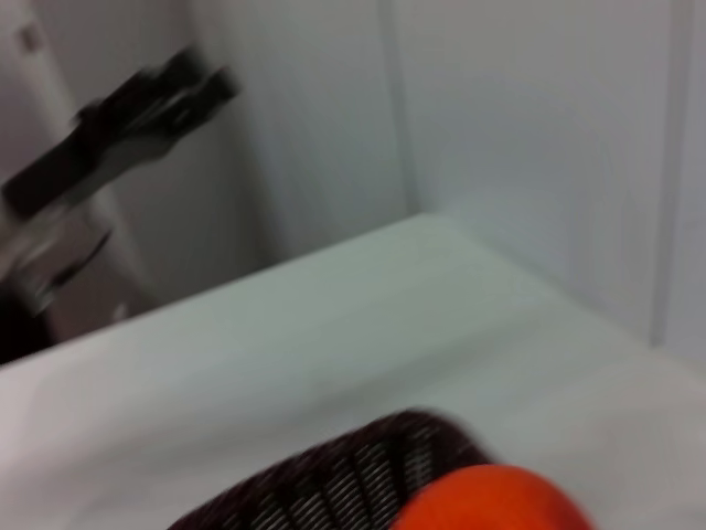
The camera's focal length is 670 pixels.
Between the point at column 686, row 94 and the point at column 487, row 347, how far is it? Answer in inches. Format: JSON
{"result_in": 10.0}
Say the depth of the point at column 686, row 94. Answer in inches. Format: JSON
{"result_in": 16.9}
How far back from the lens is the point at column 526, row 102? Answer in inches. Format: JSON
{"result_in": 22.8}
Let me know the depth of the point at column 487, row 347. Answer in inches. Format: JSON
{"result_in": 22.9}
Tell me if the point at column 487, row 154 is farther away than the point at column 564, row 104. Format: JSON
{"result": true}
